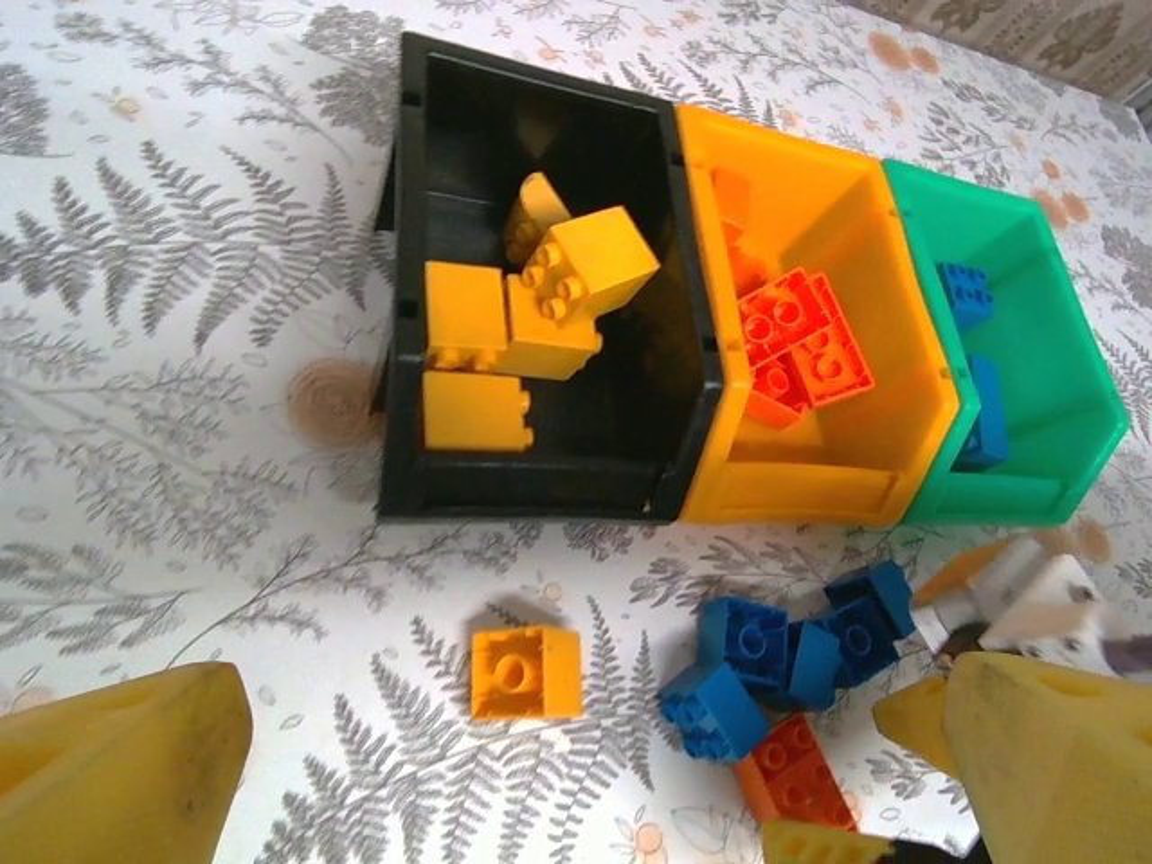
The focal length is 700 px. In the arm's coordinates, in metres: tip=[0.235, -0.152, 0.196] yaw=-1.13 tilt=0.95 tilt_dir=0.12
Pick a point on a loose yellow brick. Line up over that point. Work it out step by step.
Loose yellow brick: pixel (524, 672)
Going straight down, the gripper lands at: (390, 732)
Error right in the image ≈ 0.042 m
Error up in the image ≈ 0.019 m
Image right, in the arm's axes = (cos(yaw), sin(yaw)) = (cos(-1.13), sin(-1.13)) = (0.427, -0.904)
Image up, in the arm's axes = (-sin(yaw), cos(yaw)) = (0.904, 0.427)
Move = error right × image right + error up × image up = 0.042 × (0.427, -0.904) + 0.019 × (0.904, 0.427) = (0.035, -0.030) m
Goal = tip + move = (0.235, -0.152) + (0.035, -0.030) = (0.270, -0.182) m
Distance to move = √(0.035² + (-0.030)²) = 0.046 m
Lined up already (within 0.02 m)? 0.046 ≥ 0.02, so no
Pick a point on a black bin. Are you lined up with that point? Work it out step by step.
Black bin: pixel (524, 488)
Going straight down, the gripper lands at: (390, 732)
Error right in the image ≈ 0.034 m
Error up in the image ≈ 0.082 m
Image right, in the arm's axes = (cos(yaw), sin(yaw)) = (cos(-1.13), sin(-1.13)) = (0.427, -0.904)
Image up, in the arm's axes = (-sin(yaw), cos(yaw)) = (0.904, 0.427)
Move = error right × image right + error up × image up = 0.034 × (0.427, -0.904) + 0.082 × (0.904, 0.427) = (0.089, 0.004) m
Goal = tip + move = (0.235, -0.152) + (0.089, 0.004) = (0.324, -0.148) m
Distance to move = √(0.089² + 0.004²) = 0.089 m
Lined up (within 0.02 m)? 0.089 ≥ 0.02, so no
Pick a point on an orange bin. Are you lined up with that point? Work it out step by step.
Orange bin: pixel (792, 492)
Going straight down, the gripper lands at: (390, 732)
Error right in the image ≈ 0.155 m
Error up in the image ≈ 0.094 m
Image right, in the arm's axes = (cos(yaw), sin(yaw)) = (cos(-1.13), sin(-1.13)) = (0.427, -0.904)
Image up, in the arm's axes = (-sin(yaw), cos(yaw)) = (0.904, 0.427)
Move = error right × image right + error up × image up = 0.155 × (0.427, -0.904) + 0.094 × (0.904, 0.427) = (0.151, -0.100) m
Goal = tip + move = (0.235, -0.152) + (0.151, -0.100) = (0.386, -0.252) m
Distance to move = √(0.151² + (-0.100)²) = 0.181 m
Lined up (within 0.02 m)? 0.181 ≥ 0.02, so no
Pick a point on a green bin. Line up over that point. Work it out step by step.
Green bin: pixel (1080, 423)
Going straight down, the gripper lands at: (390, 732)
Error right in the image ≈ 0.330 m
Error up in the image ≈ 0.145 m
Image right, in the arm's axes = (cos(yaw), sin(yaw)) = (cos(-1.13), sin(-1.13)) = (0.427, -0.904)
Image up, in the arm's axes = (-sin(yaw), cos(yaw)) = (0.904, 0.427)
Move = error right × image right + error up × image up = 0.330 × (0.427, -0.904) + 0.145 × (0.904, 0.427) = (0.272, -0.236) m
Goal = tip + move = (0.235, -0.152) + (0.272, -0.236) = (0.507, -0.388) m
Distance to move = √(0.272² + (-0.236)²) = 0.360 m
Lined up already (within 0.02 m)? 0.360 ≥ 0.02, so no
